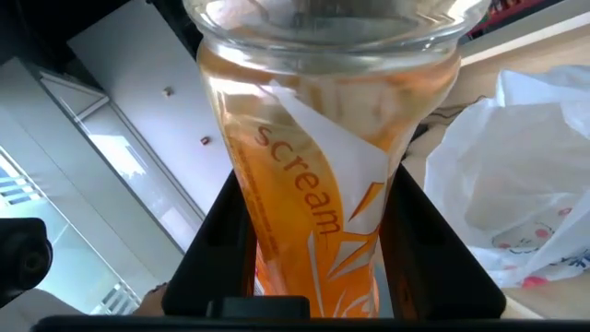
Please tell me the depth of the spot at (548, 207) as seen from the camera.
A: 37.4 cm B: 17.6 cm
A

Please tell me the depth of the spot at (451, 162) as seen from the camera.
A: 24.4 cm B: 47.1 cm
B

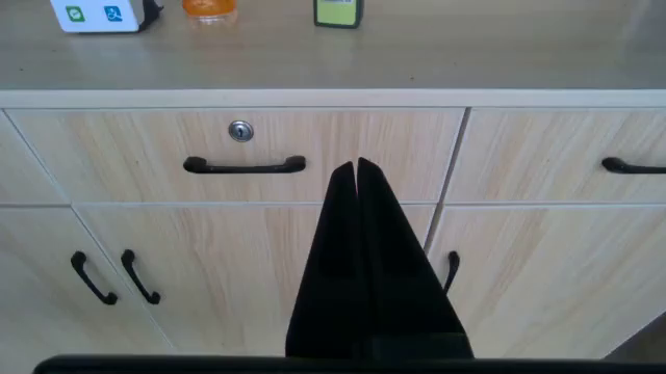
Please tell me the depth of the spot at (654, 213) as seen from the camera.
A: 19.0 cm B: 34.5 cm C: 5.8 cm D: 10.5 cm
B

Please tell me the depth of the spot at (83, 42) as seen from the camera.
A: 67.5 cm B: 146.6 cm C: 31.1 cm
C

